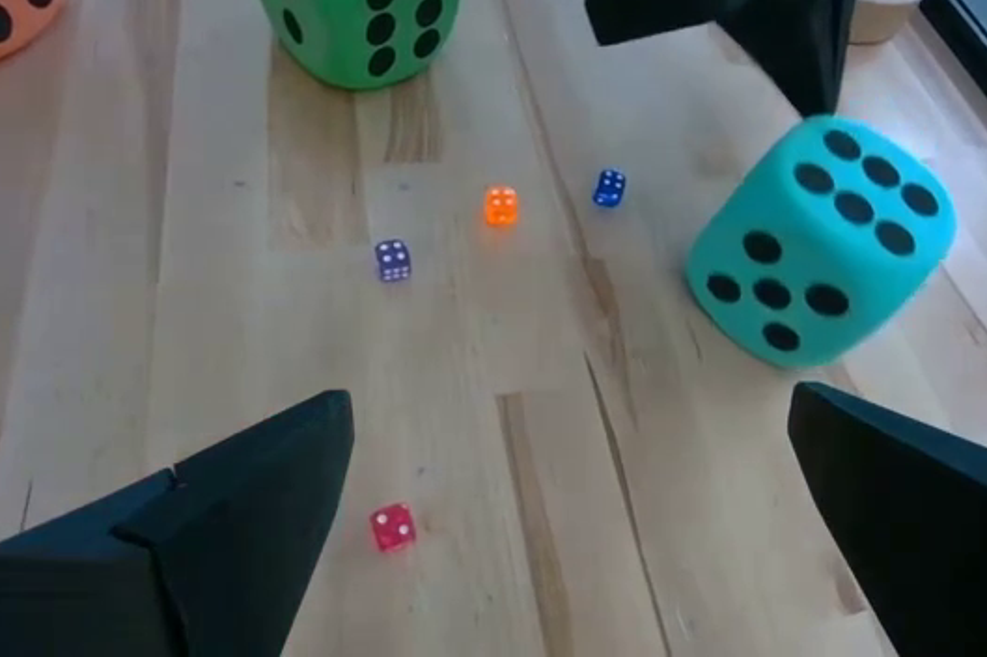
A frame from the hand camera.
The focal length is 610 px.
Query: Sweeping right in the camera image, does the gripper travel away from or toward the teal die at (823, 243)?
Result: toward
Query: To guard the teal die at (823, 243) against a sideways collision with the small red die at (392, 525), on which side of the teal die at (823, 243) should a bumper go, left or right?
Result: left
